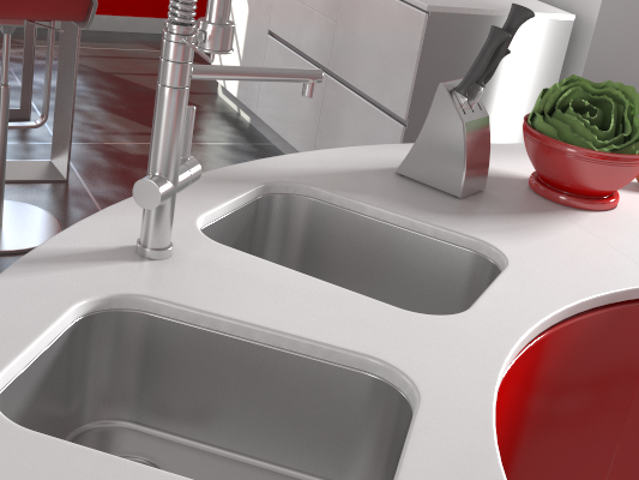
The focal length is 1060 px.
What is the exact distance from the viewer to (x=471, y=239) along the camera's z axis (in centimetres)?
165

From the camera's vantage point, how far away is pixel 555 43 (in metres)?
3.76

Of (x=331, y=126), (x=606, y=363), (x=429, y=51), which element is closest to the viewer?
(x=606, y=363)

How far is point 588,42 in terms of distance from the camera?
380 centimetres

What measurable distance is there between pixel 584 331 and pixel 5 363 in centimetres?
83

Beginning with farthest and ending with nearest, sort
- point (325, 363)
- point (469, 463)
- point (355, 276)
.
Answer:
1. point (355, 276)
2. point (325, 363)
3. point (469, 463)

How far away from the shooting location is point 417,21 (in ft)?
11.6

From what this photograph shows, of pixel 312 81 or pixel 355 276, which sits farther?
pixel 355 276

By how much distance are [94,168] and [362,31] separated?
1156 millimetres

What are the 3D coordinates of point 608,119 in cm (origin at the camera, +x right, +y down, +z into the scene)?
(51, -21, 190)

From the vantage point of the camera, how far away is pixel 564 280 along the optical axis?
155cm

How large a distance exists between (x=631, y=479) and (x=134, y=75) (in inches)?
160

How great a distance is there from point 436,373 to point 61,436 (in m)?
0.46

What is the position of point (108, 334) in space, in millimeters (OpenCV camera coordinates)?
(-259, 115, 1297)

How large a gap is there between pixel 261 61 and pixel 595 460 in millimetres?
3235

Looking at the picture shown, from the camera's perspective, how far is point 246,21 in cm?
480

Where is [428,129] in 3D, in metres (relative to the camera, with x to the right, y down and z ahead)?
(0.18, -0.19, 1.80)

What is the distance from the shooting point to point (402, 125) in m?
3.64

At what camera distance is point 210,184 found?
1671mm

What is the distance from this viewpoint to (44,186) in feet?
12.6

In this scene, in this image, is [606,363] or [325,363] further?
[606,363]

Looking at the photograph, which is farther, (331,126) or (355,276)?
(331,126)

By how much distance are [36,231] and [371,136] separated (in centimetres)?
123
